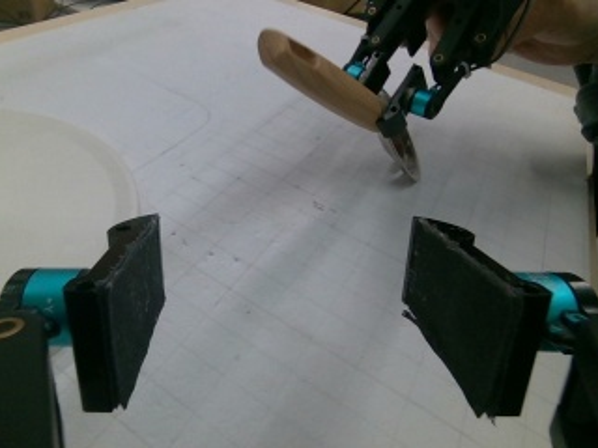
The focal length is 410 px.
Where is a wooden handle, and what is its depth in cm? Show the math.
Location: (303, 70)
Opposite edges: (308, 96), (330, 64)
Size in pixels = sqrt((330 - 308)^2 + (96 - 64)^2) = 39 px
Physical size: about 1.8 cm
Depth = focal length * physical size / size in pixels = 410 * 1.8 / 39 = 18.9 cm
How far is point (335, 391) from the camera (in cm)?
17.3
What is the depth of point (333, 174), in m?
0.291
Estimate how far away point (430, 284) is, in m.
0.094
